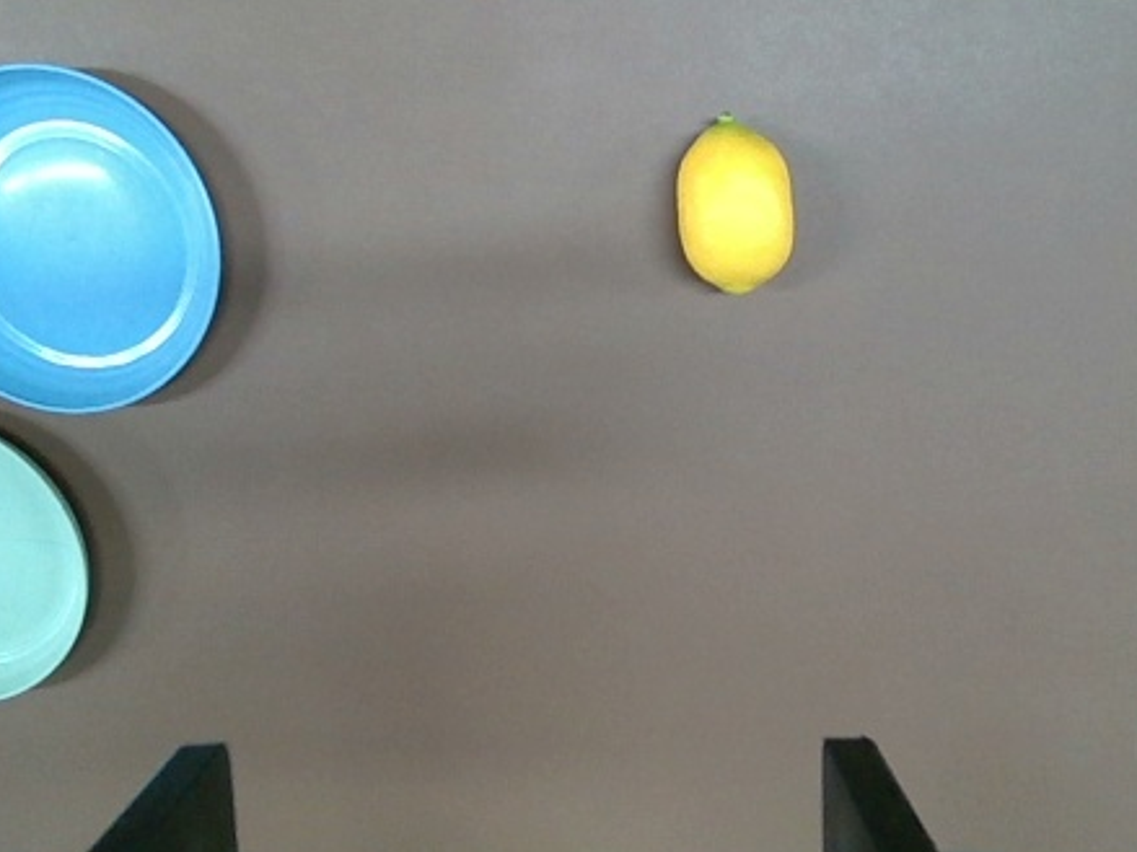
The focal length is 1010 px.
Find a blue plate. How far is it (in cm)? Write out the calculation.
Pixel: (53, 242)
Endpoints: (51, 68), (51, 410)
Size in pixels = 410 - 68 = 342 px
Real size ≈ 19.7 cm
Depth = focal length · real size / size in pixels = 1010 · 19.7 / 342 = 58.2 cm
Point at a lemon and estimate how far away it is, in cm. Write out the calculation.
Pixel: (731, 177)
Endpoints: (736, 123), (736, 293)
Size in pixels = 293 - 123 = 170 px
Real size ≈ 8.6 cm
Depth = focal length · real size / size in pixels = 1010 · 8.6 / 170 = 51.1 cm
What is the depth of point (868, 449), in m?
0.579
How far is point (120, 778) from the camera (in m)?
0.678
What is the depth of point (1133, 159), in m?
0.529
